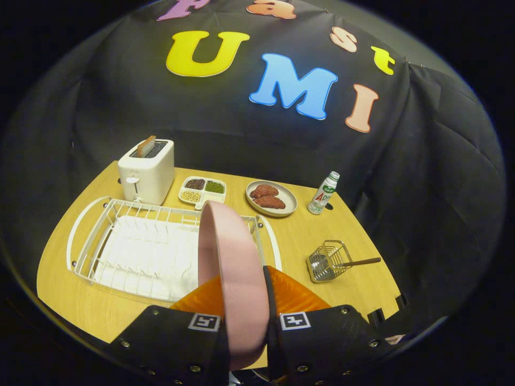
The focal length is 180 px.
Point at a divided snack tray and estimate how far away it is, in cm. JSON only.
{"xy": [203, 191], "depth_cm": 58.8}
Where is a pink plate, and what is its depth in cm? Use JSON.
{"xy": [231, 268], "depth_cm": 8.7}
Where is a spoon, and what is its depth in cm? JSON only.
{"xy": [362, 262], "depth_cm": 32.7}
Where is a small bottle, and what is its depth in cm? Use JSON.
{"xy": [324, 193], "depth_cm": 59.2}
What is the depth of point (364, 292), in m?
0.362
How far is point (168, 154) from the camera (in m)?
0.482
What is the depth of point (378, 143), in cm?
79.3
